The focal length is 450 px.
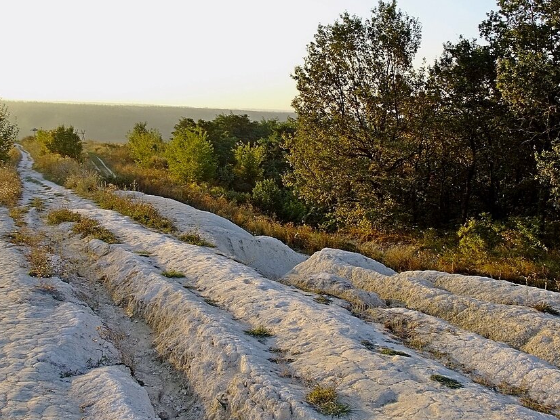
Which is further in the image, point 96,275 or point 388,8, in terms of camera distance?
point 388,8

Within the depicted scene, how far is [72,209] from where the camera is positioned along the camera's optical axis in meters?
20.3

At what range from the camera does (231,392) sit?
6.72 meters

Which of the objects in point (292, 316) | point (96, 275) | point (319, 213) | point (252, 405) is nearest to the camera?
point (252, 405)

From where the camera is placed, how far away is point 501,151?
20075mm

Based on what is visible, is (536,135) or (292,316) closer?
(292,316)

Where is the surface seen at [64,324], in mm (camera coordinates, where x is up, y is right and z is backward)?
(-2168, -4072, -8713)

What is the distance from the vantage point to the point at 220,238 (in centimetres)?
1616

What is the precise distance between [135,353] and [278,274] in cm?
663

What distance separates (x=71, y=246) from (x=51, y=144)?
4728 centimetres

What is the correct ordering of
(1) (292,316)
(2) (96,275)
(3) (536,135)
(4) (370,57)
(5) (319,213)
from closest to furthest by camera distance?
(1) (292,316) < (2) (96,275) < (3) (536,135) < (4) (370,57) < (5) (319,213)

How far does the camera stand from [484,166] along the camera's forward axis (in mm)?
21469

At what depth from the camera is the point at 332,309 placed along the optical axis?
31.6ft

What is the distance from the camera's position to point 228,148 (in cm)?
5664

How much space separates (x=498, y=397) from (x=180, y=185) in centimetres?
3218

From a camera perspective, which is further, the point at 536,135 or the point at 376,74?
the point at 376,74

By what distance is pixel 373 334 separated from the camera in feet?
27.8

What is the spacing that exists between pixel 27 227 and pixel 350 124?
15.0 m

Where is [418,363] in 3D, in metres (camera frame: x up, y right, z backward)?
(-2.50, 2.27, -7.28)

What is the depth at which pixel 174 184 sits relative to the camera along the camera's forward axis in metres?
36.8

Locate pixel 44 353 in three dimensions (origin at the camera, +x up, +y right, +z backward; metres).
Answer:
(-2.35, -3.84, -7.55)

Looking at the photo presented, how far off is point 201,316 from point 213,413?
256 centimetres

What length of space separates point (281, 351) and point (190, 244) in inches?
309
